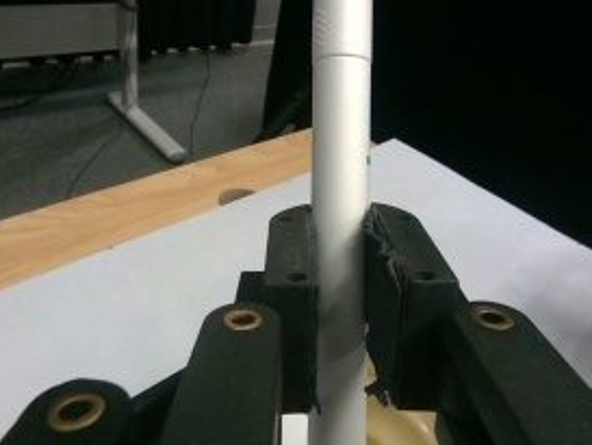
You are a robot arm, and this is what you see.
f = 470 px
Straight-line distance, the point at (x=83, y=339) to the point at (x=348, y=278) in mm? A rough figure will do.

About 257 millimetres.

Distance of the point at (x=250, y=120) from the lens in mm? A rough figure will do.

About 1952 millimetres.

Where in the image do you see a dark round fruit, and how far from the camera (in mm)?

I don't see a dark round fruit.

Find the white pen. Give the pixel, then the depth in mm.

(x=339, y=187), 94 millimetres

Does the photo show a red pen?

No.

